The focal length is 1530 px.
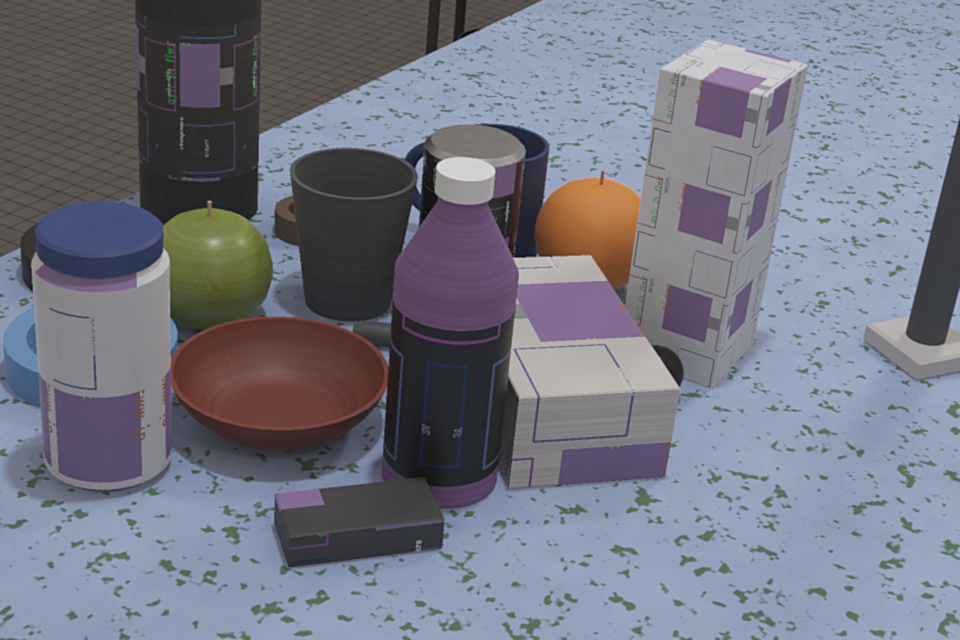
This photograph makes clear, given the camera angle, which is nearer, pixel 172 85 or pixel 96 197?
pixel 172 85

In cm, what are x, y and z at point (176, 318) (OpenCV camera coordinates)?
(-19.3, -0.1, 97.1)

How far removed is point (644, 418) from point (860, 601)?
15.4 cm

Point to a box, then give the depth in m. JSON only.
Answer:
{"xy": [712, 202], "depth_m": 0.930}

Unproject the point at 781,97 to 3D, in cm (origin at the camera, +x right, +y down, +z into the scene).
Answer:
(18.0, -13.3, 91.4)

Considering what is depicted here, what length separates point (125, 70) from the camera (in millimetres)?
3509

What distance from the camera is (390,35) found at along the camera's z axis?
3885mm

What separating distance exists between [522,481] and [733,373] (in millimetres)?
206

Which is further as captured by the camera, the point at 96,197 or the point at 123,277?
the point at 96,197

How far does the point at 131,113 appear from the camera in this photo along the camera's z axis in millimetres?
3286

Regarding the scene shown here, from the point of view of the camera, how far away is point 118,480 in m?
0.82

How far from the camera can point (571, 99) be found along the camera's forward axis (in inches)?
56.11

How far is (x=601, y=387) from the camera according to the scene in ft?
2.80

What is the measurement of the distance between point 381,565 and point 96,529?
15.1cm

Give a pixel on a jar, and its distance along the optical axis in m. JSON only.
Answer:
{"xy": [103, 344], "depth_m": 0.780}

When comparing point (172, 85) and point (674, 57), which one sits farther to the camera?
point (674, 57)

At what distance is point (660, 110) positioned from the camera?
92.4 cm

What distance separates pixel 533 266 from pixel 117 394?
296 mm

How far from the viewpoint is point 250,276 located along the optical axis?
96.1 centimetres
